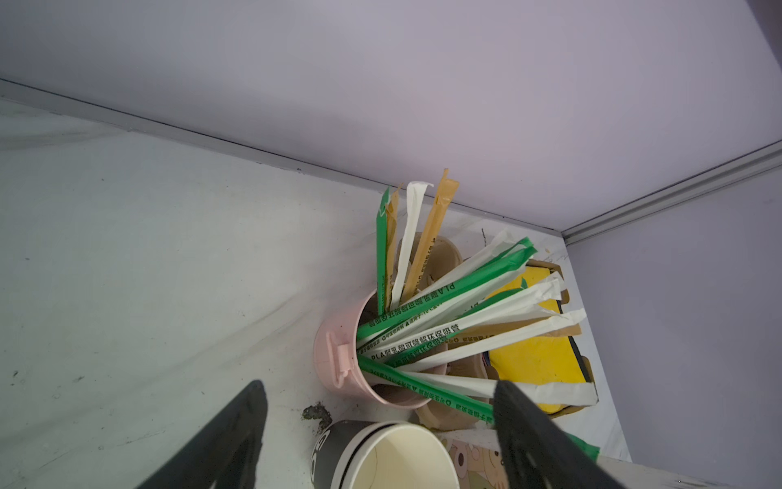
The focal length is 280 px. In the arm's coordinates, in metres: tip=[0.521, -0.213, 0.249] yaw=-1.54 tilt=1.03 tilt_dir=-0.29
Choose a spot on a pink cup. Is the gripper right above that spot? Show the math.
Pink cup: at (335, 355)
Where the gripper would land: (273, 398)
Gap right in the image ≈ 0.033 m
Gap up in the image ≈ 0.030 m
Image right, in the arm's axes = (cos(yaw), sin(yaw)) = (cos(-1.54), sin(-1.54)) = (0.031, -1.000)
Image up, in the arm's axes = (-sin(yaw), cos(yaw)) = (1.000, 0.031)
Move = gap right · image right + gap up · image up = 0.033 · (0.031, -1.000) + 0.030 · (1.000, 0.031) = (0.031, -0.032) m
Target = tip + move = (0.521, -0.213) + (0.031, -0.032) = (0.552, -0.245) m
Length of the move = √(0.031² + (-0.032)²) = 0.045 m
Lined up (within 0.02 m)? 0.045 ≥ 0.02, so no
